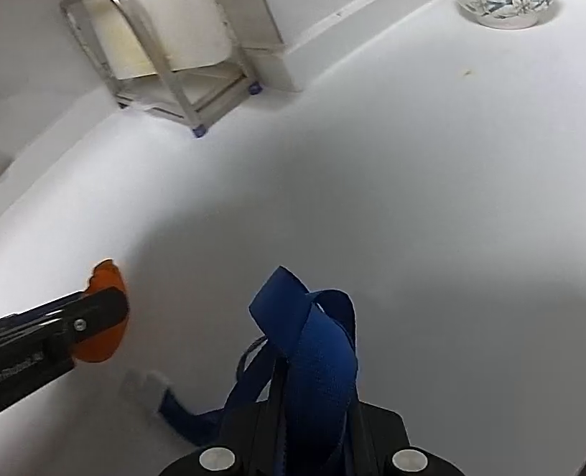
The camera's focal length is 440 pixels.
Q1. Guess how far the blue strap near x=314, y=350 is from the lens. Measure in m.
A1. 0.098 metres

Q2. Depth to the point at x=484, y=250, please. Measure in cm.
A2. 21.1 centimetres

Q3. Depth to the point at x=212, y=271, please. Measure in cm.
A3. 26.8 centimetres

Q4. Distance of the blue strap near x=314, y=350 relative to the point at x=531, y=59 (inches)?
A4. 13.3 inches

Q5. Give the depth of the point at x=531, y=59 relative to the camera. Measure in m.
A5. 0.311 metres

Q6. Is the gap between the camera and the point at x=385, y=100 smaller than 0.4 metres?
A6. yes

